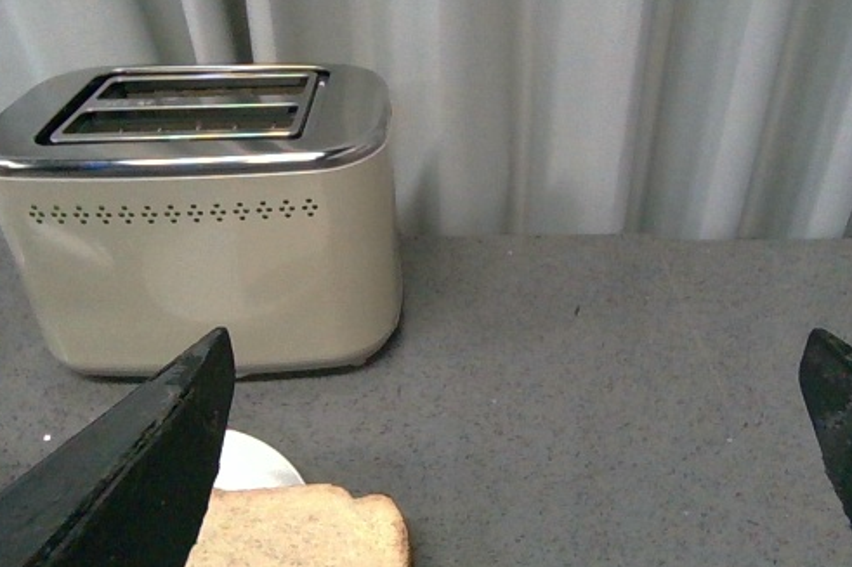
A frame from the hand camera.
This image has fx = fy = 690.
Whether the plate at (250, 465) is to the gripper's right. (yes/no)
No.
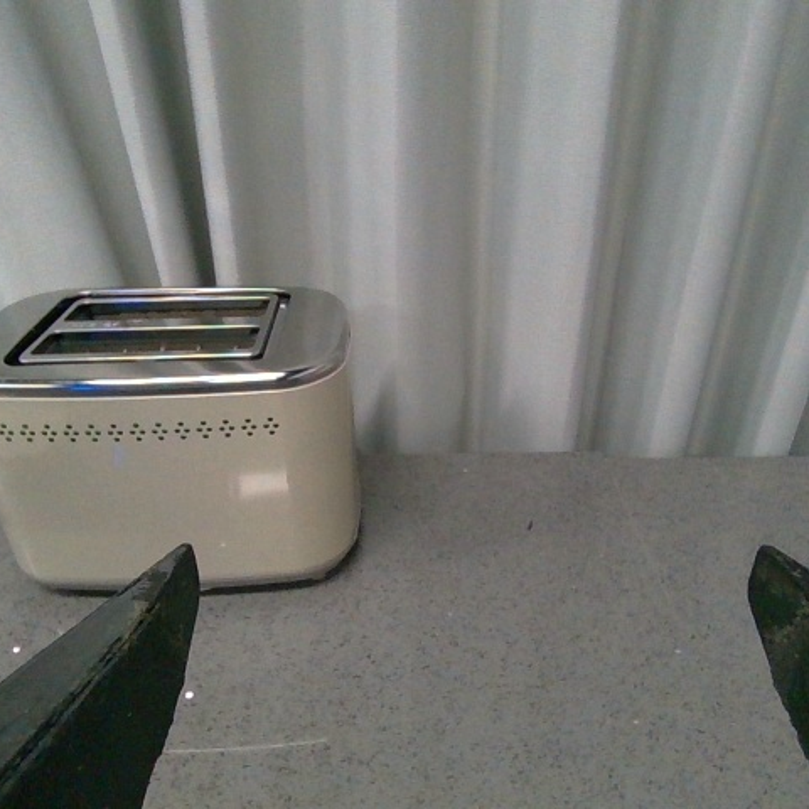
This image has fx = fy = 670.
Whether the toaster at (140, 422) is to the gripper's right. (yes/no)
No.
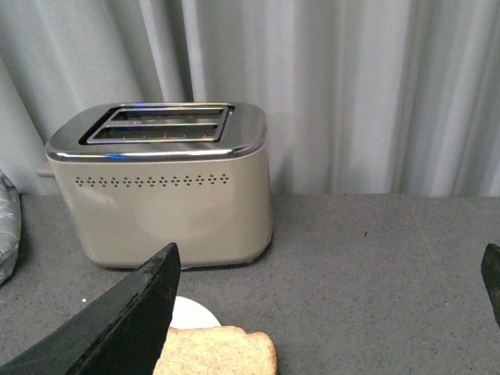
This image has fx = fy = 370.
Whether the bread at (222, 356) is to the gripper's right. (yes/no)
No.
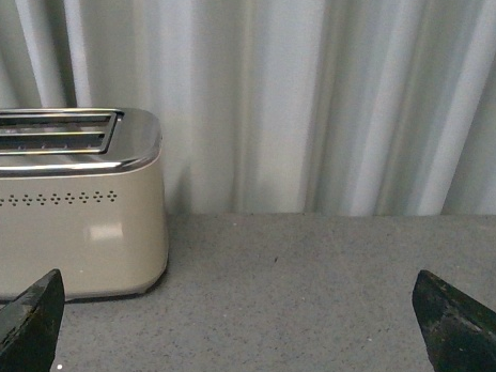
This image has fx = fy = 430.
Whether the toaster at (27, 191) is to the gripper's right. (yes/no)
No.
